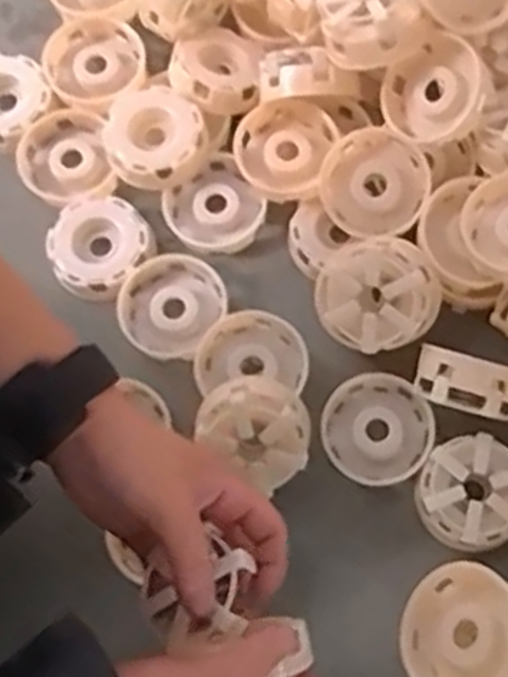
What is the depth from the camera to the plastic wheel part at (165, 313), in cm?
58.6
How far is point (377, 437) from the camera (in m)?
0.554
